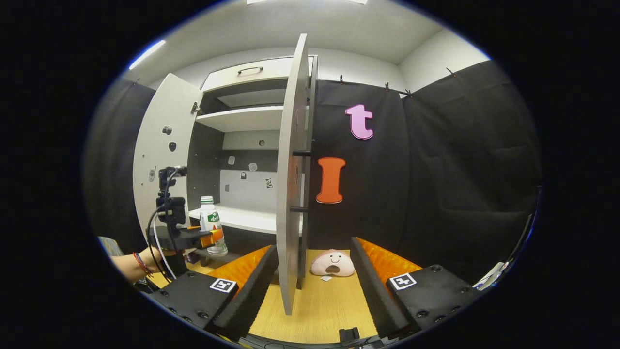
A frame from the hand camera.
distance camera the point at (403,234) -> 90.2 cm.
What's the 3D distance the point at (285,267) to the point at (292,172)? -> They're about 19.0 cm apart.
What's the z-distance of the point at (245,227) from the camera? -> Depth: 49.5 cm.
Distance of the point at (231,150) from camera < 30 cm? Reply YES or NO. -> NO.
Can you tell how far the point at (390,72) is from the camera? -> Around 128.7 cm.
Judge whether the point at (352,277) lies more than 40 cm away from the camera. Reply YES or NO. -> YES.
